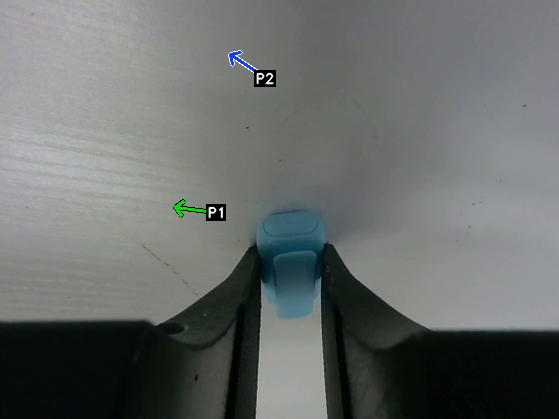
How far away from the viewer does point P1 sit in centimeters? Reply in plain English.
The z-distance from the camera to point P1 is 12.9 cm.

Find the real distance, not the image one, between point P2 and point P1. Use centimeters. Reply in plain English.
Point P2 and point P1 are 5.4 cm apart.

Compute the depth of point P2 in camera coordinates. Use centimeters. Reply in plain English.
Looking through the camera, point P2 is about 9.6 cm away.

